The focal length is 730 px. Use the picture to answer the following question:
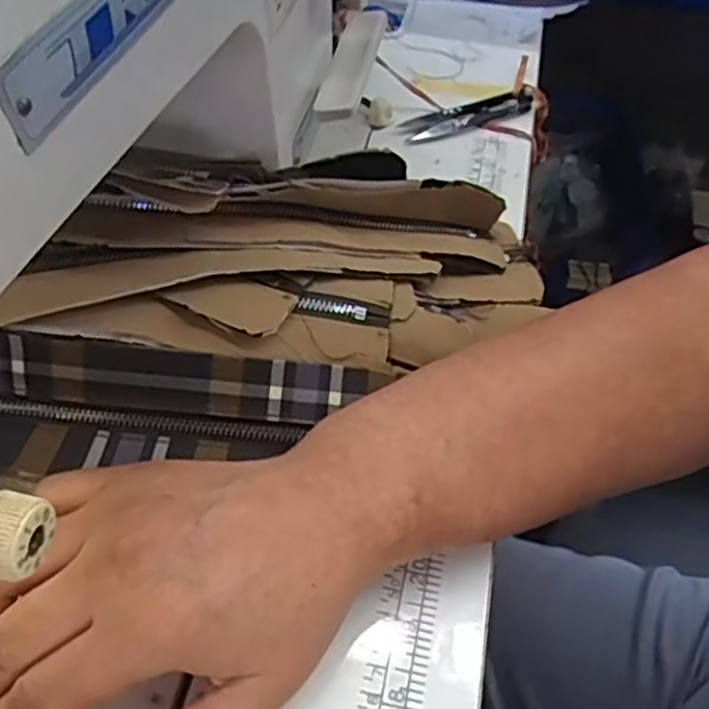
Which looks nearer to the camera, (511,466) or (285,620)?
(285,620)

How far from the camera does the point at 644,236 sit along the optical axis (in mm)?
982

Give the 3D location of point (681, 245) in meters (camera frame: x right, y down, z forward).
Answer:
(0.455, -0.152, 0.981)

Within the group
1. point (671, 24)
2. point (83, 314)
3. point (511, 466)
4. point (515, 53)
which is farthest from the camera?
point (671, 24)

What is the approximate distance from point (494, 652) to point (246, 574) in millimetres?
269

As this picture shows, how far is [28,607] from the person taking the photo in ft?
0.812

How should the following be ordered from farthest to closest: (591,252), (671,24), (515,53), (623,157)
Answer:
1. (623,157)
2. (591,252)
3. (671,24)
4. (515,53)

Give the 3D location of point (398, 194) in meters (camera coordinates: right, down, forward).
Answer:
(0.023, -0.085, 0.383)

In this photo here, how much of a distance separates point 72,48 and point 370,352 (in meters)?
0.180

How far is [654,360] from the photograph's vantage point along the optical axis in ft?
0.981

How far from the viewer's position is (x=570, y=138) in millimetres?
1063

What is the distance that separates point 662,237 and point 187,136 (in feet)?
2.652

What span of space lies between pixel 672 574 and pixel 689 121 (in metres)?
0.629

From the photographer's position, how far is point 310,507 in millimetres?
269

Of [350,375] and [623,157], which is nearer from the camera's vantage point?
[350,375]

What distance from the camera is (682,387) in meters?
0.297

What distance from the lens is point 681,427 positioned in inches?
11.83

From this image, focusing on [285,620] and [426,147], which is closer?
[285,620]

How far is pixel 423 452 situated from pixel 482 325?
118 millimetres

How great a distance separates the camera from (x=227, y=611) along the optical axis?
0.803ft

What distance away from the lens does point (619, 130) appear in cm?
97.9

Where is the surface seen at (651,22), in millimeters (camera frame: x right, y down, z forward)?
(267, -299, 628)

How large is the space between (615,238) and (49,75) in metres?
0.913
